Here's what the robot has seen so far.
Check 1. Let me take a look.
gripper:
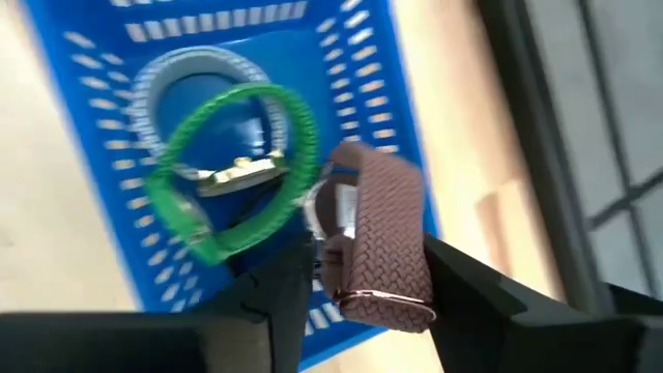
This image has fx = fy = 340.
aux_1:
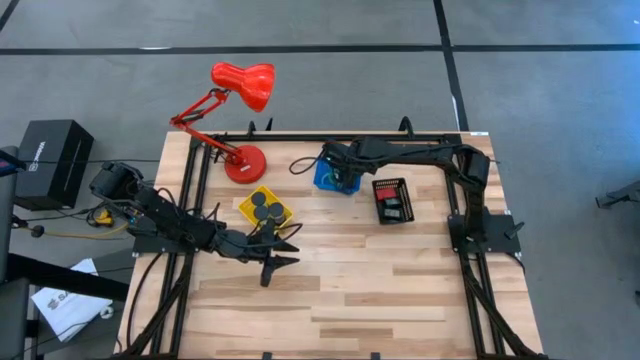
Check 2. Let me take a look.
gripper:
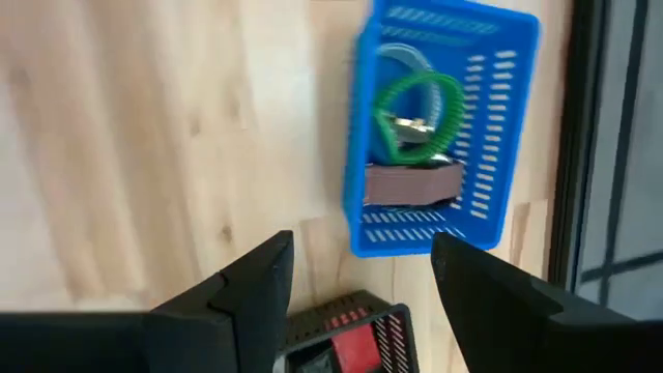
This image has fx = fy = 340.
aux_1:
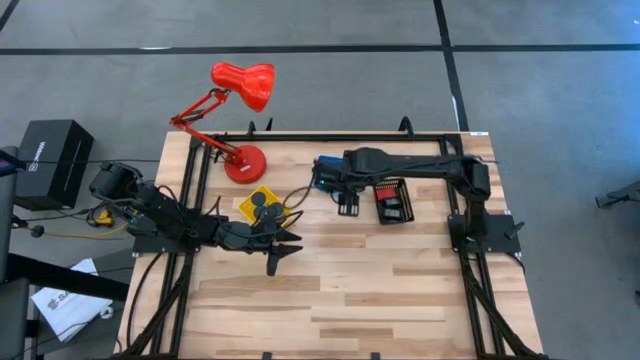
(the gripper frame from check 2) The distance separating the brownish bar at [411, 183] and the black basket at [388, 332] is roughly one hundred twenty-five millimetres.
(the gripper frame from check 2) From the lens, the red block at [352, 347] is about two hundred sixty-five millimetres away.
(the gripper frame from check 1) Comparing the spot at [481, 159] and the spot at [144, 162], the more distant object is the spot at [481, 159].
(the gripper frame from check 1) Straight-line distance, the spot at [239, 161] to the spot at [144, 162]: thirty-seven millimetres.
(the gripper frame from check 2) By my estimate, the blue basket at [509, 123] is two hundred nineteen millimetres from the camera.
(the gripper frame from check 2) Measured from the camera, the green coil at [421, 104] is two hundred thirty-eight millimetres away.
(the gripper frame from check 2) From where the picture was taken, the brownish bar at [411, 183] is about two hundred three millimetres away.
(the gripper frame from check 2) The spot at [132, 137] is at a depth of two hundred three millimetres.
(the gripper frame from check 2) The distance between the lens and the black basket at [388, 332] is two hundred fifty-six millimetres.
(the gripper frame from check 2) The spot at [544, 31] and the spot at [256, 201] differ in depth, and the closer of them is the spot at [256, 201].
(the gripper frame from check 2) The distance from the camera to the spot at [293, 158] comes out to two hundred thirty-six millimetres.
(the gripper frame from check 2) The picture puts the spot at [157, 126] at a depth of two hundred six millimetres.
